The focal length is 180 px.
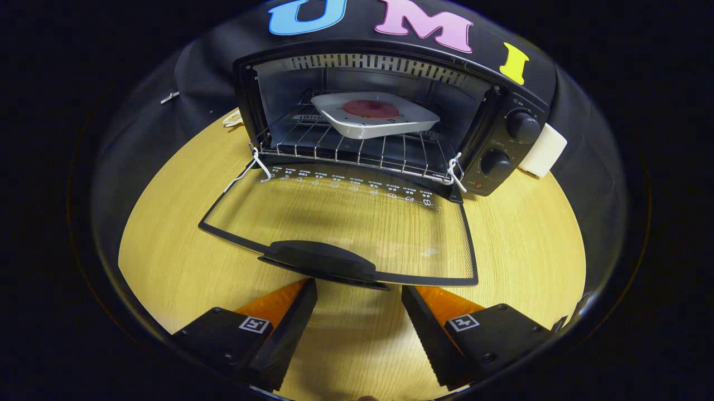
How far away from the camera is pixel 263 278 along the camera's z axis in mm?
146

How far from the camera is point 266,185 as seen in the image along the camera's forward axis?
0.214 metres

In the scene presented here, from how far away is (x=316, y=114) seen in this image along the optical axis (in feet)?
0.785

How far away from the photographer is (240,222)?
17.6 cm

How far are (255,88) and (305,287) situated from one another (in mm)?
221

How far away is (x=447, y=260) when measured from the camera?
0.572 ft

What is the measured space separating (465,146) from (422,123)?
0.065m

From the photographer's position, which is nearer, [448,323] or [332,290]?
[448,323]

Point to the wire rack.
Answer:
(357, 146)

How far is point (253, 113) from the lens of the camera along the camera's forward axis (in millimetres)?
147

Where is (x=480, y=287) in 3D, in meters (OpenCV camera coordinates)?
(0.134, 0.103, 0.156)

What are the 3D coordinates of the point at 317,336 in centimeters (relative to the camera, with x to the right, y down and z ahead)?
(-4.0, 13.1, 11.8)

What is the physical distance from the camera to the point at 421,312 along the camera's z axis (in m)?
0.093

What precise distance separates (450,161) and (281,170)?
0.212 metres

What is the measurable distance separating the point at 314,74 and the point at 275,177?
0.231 metres

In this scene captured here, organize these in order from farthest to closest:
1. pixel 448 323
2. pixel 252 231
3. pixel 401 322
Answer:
pixel 252 231
pixel 401 322
pixel 448 323

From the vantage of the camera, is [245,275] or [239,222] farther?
[239,222]

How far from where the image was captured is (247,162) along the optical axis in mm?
241
